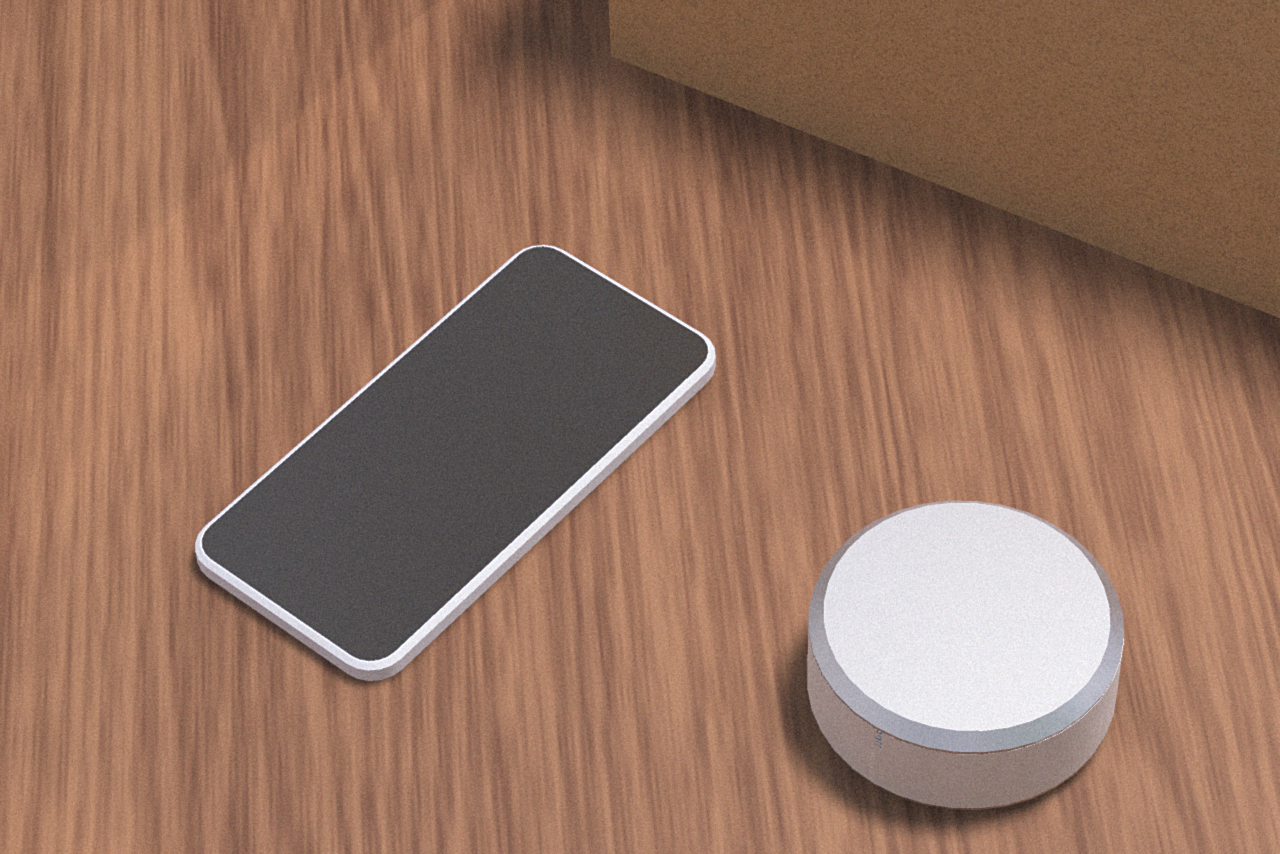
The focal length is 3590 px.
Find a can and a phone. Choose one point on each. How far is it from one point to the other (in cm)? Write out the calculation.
Can: at (964, 654), depth ≈ 95.8 cm
Phone: at (454, 461), depth ≈ 104.0 cm
Offset across the image ≈ 14.9 cm
Depth offset = 104.0 − 95.8 = 8.2 cm
Total distance = √(offset across the image² + depth offset²) = √(14.9² + 8.2²) = 17.0 cm
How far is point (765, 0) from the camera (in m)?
1.101
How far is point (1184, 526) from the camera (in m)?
1.029
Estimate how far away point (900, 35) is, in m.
1.080
